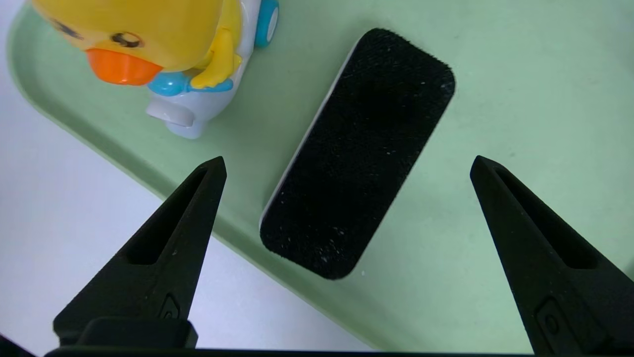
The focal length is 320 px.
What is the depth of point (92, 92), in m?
0.183
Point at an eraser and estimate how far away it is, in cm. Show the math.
Pixel: (376, 124)
Edge pixels: (296, 263), (417, 47)
Apparent size = √((417 − 296)² + (263 − 47)²) = 248 px
Physical size ≈ 12.1 cm
Depth = focal length × physical size / apparent size = 320 × 12.1 / 248 = 15.6 cm
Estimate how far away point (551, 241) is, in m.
0.083
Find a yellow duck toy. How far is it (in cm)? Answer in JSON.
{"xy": [148, 29], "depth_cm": 8.3}
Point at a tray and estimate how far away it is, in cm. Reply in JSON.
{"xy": [520, 99], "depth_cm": 18.8}
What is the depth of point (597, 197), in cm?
19.6
